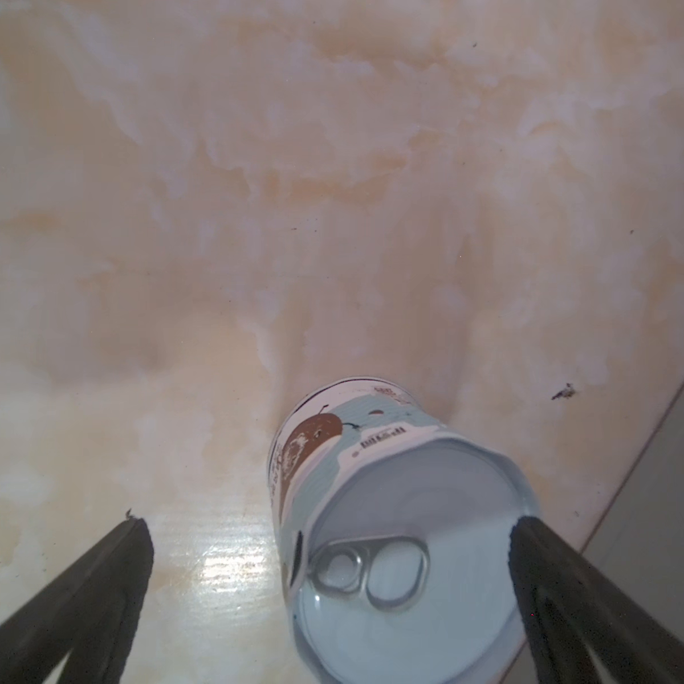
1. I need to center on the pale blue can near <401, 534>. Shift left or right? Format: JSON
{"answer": "right"}
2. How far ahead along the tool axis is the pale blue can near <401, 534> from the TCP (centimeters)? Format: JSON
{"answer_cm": 0.5}
